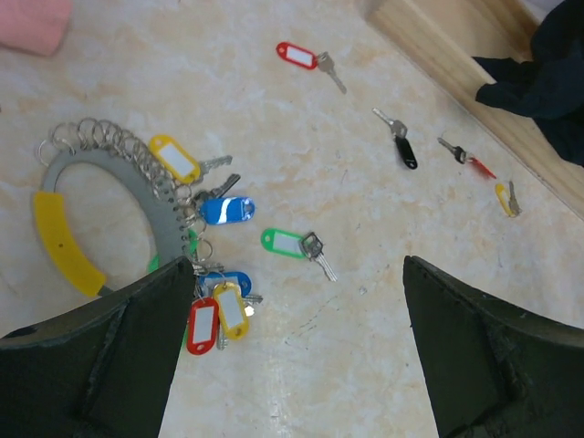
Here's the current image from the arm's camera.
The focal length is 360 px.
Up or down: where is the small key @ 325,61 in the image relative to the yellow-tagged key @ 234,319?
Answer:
Up
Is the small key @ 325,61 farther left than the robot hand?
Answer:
No
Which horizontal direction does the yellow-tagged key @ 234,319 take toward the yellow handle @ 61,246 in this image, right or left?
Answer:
Left
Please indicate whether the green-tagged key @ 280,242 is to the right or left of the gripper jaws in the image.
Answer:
Left
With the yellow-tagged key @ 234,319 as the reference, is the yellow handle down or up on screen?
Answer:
Up
